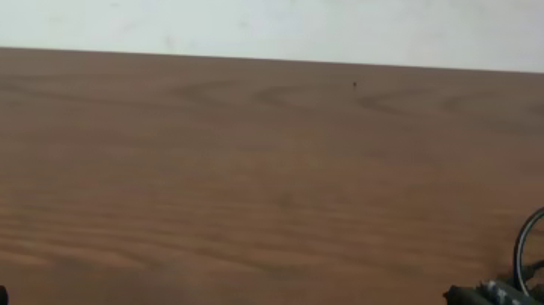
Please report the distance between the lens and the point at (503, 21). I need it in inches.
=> 24.0 inches
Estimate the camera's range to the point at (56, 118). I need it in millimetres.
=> 453 millimetres
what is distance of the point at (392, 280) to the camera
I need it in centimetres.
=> 32.6 centimetres
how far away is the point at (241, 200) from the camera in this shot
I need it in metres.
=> 0.378 metres
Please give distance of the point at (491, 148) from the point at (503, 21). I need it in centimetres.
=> 21.7 centimetres
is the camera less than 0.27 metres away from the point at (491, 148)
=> no
